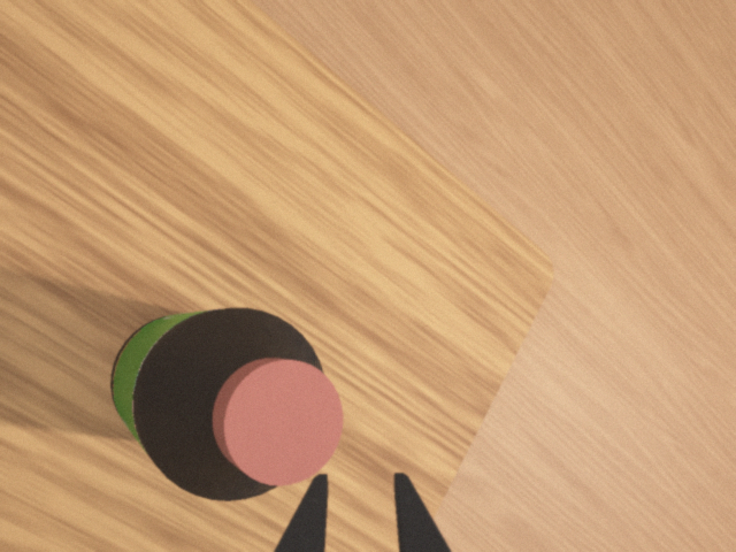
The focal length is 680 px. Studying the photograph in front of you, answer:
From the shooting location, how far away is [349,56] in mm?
352

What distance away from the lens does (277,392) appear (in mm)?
163

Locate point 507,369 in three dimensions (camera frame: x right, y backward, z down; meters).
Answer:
(0.078, -0.378, 0.052)

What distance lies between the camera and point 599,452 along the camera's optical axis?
15.87 inches

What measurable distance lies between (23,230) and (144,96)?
7.9cm

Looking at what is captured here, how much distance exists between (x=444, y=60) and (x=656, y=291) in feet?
0.656

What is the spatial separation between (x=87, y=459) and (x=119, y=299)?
0.068 m

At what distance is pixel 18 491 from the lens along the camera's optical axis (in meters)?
0.273

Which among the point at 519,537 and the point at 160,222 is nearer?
the point at 160,222

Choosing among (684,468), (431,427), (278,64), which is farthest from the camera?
(684,468)

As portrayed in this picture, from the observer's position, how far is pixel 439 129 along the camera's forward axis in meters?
0.372

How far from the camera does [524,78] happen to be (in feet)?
1.311

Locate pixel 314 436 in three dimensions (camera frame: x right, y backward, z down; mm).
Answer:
(-13, -166, 39)

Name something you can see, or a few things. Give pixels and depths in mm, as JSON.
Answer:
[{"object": "bottle", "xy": [242, 408], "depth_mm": 159}]

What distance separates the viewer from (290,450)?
16.3cm

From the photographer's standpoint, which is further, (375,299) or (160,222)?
(375,299)

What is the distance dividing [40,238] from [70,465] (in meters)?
0.096

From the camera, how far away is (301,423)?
16.5cm
